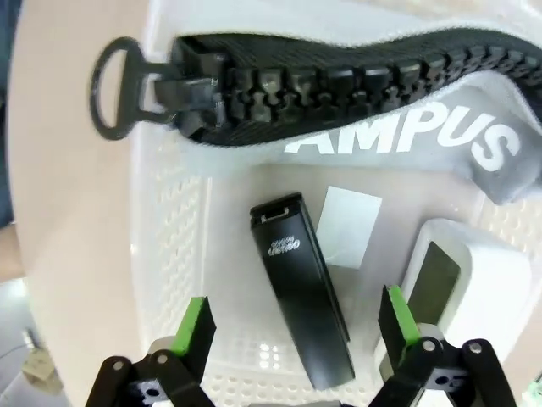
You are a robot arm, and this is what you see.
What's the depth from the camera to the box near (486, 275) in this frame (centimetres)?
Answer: 12 centimetres
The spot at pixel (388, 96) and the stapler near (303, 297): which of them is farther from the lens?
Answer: The stapler near (303, 297)
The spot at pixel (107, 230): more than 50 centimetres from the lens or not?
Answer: No
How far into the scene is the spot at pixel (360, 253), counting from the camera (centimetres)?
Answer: 20 centimetres
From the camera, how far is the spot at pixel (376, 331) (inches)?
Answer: 9 inches
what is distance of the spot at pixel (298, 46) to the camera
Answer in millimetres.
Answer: 68 millimetres
